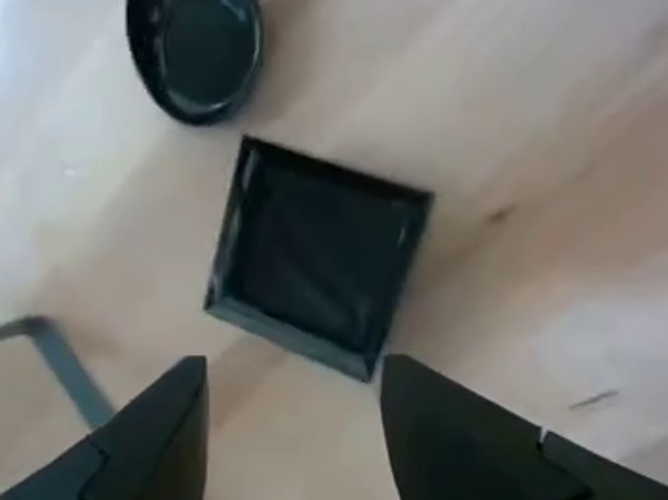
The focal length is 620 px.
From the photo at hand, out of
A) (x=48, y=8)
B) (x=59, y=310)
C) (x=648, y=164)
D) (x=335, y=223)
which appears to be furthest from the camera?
(x=59, y=310)

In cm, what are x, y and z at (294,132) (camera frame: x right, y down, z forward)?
(-1.4, -3.8, 20.4)

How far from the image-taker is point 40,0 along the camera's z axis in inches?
8.90

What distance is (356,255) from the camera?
19.8cm

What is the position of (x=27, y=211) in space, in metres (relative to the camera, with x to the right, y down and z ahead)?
(-0.130, -0.016, 0.249)

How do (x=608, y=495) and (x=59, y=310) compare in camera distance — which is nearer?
(x=608, y=495)

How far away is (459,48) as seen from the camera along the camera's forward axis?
0.18 m

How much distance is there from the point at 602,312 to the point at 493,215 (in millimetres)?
40

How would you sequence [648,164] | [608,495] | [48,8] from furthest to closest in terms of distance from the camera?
[48,8] > [648,164] > [608,495]

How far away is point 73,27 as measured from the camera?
0.734ft

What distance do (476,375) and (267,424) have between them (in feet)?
0.26

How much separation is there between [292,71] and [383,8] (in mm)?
33

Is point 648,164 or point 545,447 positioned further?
point 648,164

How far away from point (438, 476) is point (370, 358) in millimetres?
114

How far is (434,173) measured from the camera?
0.628ft

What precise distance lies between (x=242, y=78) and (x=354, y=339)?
0.301 feet

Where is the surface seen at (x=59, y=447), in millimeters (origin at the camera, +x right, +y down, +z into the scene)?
(-127, 92, 270)

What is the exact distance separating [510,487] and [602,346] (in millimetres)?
130

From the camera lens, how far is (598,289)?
0.599ft

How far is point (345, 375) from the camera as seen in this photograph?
214mm

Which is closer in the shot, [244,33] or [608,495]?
[608,495]

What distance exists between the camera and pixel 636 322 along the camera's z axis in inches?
7.12

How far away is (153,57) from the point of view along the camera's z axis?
0.680 ft
